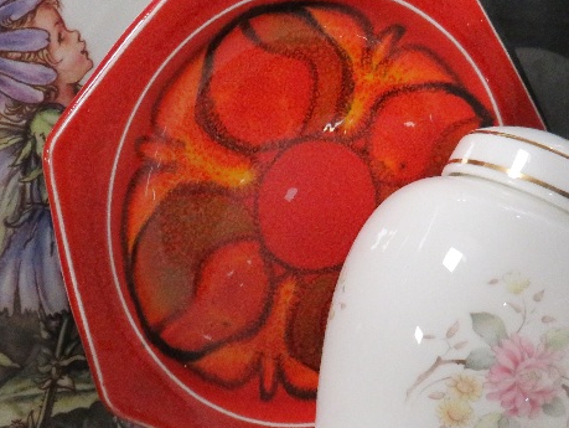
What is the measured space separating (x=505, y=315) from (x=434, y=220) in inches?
1.6

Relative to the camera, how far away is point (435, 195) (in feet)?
1.00

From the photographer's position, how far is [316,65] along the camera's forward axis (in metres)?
0.38

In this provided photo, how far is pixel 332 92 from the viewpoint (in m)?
0.38

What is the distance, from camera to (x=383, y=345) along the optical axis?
0.30m

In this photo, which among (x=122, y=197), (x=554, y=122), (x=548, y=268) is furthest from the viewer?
(x=554, y=122)

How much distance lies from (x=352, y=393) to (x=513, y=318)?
0.07 meters

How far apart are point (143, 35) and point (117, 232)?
8cm

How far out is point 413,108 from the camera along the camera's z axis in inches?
15.2

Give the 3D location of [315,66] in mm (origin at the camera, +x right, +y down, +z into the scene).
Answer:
(14, -65, 381)

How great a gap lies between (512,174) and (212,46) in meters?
0.14

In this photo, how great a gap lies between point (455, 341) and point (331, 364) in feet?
0.17

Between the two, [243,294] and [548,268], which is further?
[243,294]

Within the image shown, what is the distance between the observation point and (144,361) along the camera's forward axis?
1.19ft

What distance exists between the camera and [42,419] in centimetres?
37

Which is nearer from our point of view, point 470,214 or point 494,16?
point 470,214

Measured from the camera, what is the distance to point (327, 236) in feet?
1.23

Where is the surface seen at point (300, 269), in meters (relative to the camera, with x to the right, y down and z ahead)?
(0.01, 0.02, 0.37)

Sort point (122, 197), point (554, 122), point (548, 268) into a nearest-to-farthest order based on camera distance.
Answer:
1. point (548, 268)
2. point (122, 197)
3. point (554, 122)

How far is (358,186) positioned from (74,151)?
0.40ft

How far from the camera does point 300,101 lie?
1.25ft

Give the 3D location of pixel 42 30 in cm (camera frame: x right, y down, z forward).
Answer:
(-10, -8, 37)

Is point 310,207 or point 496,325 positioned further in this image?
point 310,207
